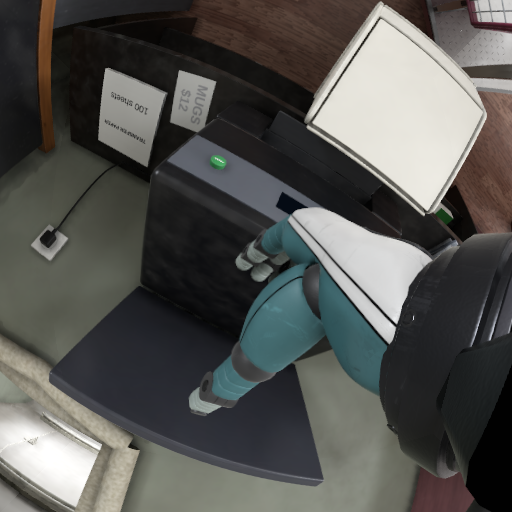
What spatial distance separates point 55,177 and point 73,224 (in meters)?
0.217

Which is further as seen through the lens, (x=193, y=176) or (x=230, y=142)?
(x=230, y=142)

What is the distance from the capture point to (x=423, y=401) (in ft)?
0.118

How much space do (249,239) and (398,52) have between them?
1.333 ft

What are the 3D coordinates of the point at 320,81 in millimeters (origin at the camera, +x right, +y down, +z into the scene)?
(300, -811, 1009)

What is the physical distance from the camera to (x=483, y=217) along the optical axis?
115.5cm

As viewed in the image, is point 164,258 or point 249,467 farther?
point 164,258

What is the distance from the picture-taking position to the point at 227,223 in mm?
344

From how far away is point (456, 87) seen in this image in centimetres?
30.6

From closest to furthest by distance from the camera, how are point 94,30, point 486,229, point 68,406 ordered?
point 68,406
point 94,30
point 486,229

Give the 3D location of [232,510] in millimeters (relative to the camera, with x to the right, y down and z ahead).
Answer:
(-56, 607, 415)

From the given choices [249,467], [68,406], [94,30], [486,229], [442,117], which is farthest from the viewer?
[486,229]

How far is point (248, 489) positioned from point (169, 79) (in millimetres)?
1014

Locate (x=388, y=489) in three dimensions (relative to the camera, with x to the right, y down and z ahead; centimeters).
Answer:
(45.2, 79.6, 56.0)

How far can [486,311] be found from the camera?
32 mm

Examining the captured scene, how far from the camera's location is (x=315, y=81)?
1.017 m

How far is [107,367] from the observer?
0.323 meters

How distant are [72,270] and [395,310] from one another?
717 millimetres

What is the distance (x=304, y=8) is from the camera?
2.490ft

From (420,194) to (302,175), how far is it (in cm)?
21.8

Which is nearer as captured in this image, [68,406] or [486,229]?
[68,406]

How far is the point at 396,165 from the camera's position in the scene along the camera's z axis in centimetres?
37.9

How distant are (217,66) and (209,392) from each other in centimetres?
111.7
